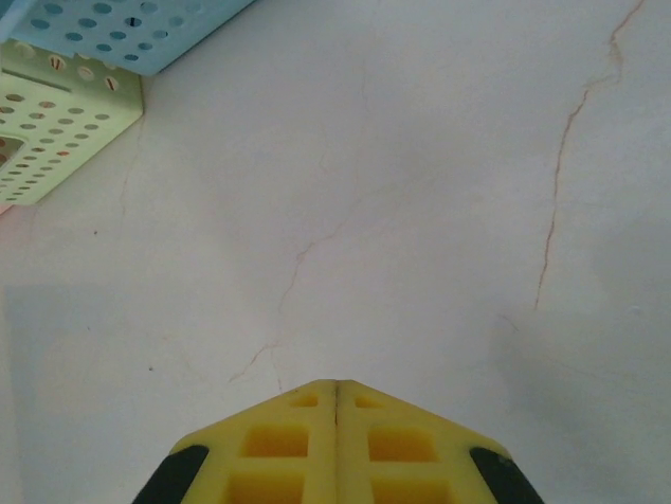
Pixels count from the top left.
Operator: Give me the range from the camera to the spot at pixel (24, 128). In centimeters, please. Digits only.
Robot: 24.9
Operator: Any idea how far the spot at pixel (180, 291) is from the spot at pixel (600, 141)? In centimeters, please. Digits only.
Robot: 22.0
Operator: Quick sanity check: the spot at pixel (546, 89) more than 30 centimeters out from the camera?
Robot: no
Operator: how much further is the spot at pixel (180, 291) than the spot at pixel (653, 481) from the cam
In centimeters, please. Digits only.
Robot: 12.9
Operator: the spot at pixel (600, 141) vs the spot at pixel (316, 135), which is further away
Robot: spot at pixel (316, 135)
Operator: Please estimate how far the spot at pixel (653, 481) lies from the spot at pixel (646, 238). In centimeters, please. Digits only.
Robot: 6.9
